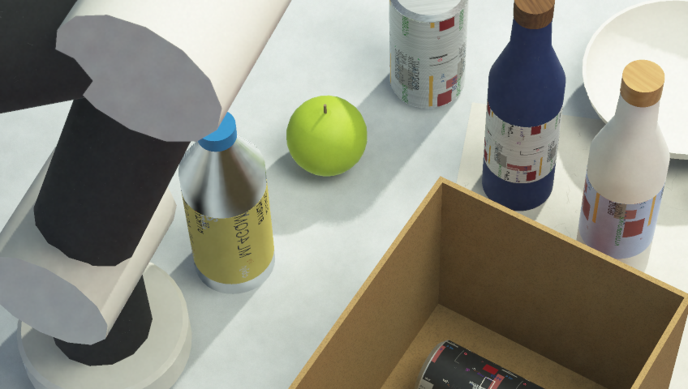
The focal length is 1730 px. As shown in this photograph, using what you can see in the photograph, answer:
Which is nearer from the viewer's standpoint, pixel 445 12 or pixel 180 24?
pixel 180 24

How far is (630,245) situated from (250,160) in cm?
30.5

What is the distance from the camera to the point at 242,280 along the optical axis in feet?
4.56

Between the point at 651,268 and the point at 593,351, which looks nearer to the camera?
the point at 593,351

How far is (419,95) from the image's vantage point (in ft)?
4.89

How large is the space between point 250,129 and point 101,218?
1.244 feet

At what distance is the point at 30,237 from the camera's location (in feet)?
3.94

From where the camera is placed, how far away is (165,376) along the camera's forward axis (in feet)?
4.37

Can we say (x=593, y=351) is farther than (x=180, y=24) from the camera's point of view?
Yes

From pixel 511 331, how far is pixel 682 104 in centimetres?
28.3

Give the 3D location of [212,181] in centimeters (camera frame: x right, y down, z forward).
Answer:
(-9.8, -1.0, 129.2)

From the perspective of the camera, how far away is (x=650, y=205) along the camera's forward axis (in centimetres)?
131.4

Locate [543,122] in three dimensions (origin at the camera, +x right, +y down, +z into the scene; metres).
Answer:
(0.155, -0.056, 1.348)

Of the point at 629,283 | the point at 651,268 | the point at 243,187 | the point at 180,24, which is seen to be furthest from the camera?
the point at 651,268

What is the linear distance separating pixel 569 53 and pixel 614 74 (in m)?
0.05

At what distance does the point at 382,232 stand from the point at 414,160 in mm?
79

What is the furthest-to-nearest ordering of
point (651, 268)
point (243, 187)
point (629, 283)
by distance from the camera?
point (651, 268) → point (243, 187) → point (629, 283)

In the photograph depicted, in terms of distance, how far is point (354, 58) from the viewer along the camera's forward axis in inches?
60.74

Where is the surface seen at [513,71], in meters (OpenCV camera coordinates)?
(0.129, -0.093, 1.316)

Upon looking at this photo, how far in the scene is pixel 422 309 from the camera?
1.35 m

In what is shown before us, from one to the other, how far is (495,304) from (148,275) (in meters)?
0.28

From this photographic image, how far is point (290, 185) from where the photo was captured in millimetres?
1465

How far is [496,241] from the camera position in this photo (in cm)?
127.1
